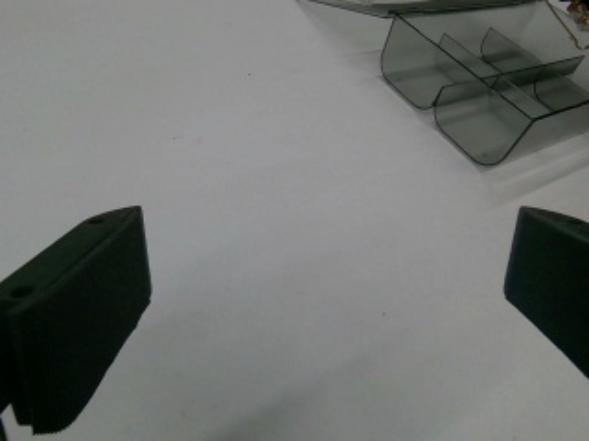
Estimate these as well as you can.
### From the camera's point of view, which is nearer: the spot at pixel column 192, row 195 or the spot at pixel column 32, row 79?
spot at pixel column 192, row 195

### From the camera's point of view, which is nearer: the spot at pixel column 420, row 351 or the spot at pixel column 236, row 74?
spot at pixel column 420, row 351

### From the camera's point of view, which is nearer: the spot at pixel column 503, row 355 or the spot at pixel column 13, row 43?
spot at pixel column 503, row 355

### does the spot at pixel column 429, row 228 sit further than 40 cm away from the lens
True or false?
False.

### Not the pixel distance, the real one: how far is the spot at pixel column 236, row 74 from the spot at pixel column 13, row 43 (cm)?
13.6

